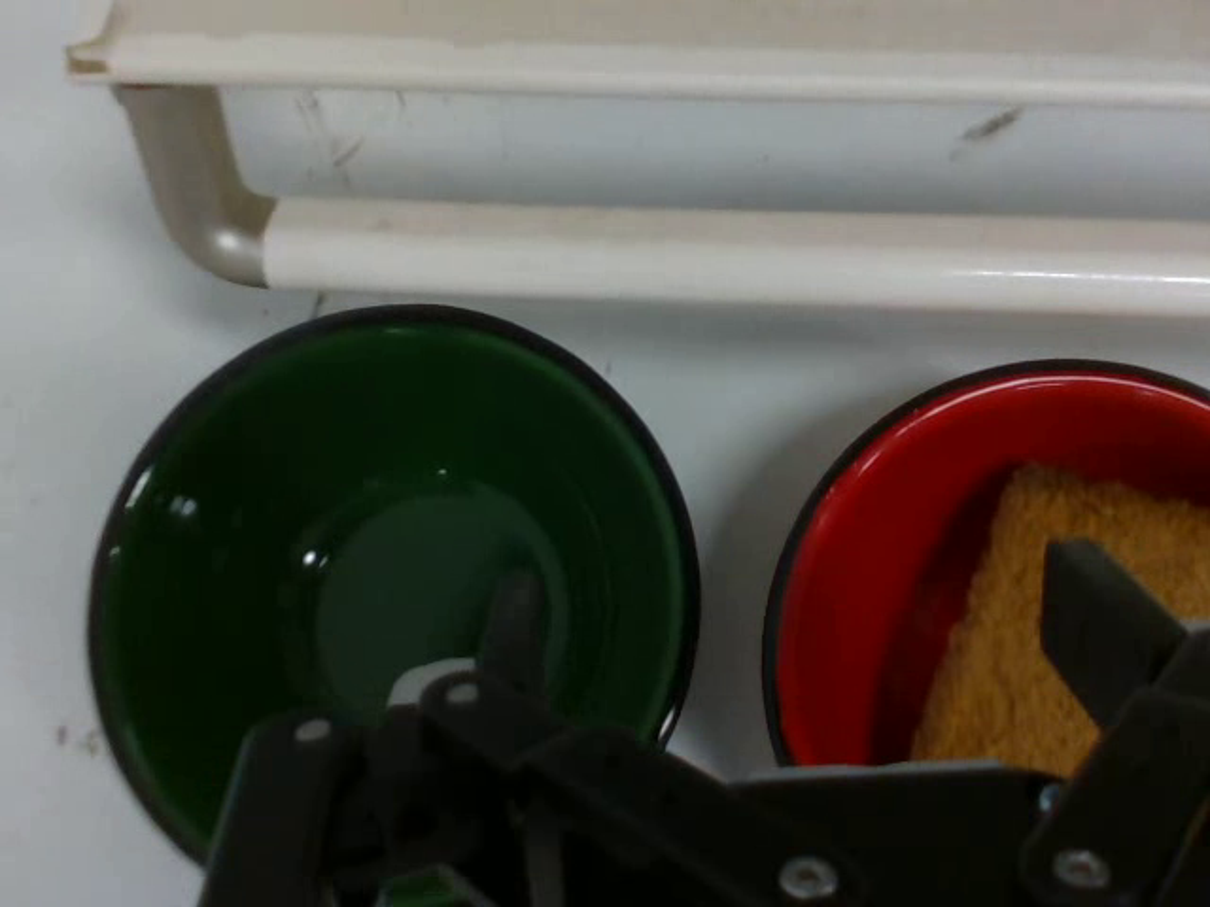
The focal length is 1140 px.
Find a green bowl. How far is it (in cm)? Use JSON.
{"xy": [316, 524], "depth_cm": 34.5}
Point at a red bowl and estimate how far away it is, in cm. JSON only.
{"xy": [866, 599], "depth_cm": 33.8}
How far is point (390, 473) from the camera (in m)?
0.346
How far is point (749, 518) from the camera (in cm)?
36.4
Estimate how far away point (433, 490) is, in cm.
35.0
